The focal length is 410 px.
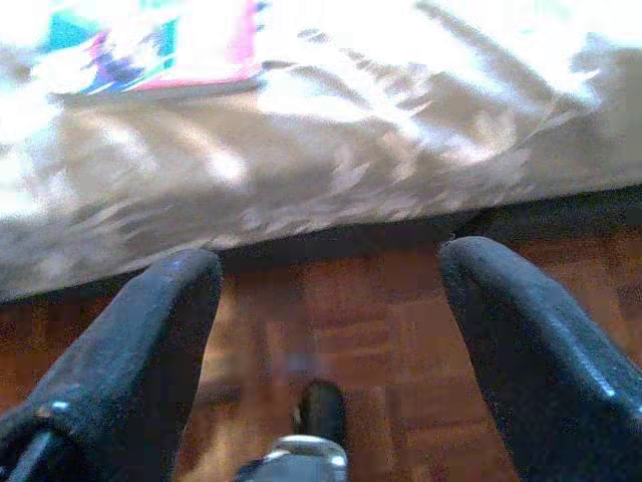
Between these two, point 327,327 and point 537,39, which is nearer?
point 537,39

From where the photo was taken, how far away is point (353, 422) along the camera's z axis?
2.244 ft

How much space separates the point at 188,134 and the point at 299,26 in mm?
117

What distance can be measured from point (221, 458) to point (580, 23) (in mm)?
743

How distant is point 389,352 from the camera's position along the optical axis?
69.9cm

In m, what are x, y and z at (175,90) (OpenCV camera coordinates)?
(-0.108, -0.108, 0.299)

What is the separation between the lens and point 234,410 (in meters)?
0.682

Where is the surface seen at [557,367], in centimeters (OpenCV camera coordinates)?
(3.6, 2.0, 6.1)

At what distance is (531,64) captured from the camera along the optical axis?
12.47 inches

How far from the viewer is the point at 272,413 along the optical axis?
68.3 centimetres

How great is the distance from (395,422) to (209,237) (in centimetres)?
49.0

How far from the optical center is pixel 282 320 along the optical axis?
0.710m

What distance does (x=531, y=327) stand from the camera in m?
0.066

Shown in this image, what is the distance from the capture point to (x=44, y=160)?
30.7 centimetres

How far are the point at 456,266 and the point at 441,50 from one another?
267 millimetres

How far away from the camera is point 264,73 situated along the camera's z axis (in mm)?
301

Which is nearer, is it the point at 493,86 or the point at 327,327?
the point at 493,86

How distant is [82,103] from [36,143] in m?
0.048

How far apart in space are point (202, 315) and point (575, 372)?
0.232 ft

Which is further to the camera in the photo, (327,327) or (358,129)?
(327,327)

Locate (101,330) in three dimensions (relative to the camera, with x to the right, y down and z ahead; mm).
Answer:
(-34, 15, 63)
